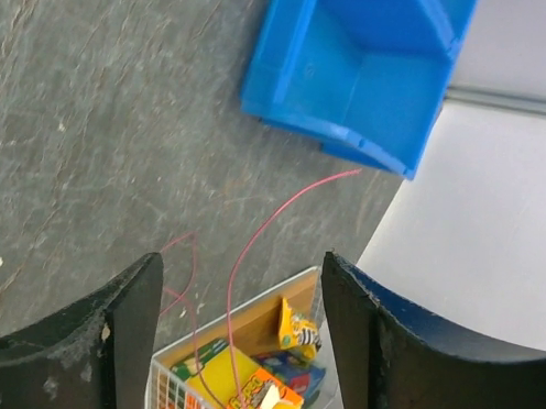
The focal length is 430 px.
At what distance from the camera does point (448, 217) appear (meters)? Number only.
0.804
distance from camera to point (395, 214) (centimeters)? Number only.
83.9
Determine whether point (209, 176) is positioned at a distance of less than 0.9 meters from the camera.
yes
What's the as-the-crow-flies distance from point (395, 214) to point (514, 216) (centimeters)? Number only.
19.8
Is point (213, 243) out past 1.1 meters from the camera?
no
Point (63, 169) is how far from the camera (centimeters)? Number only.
28.7
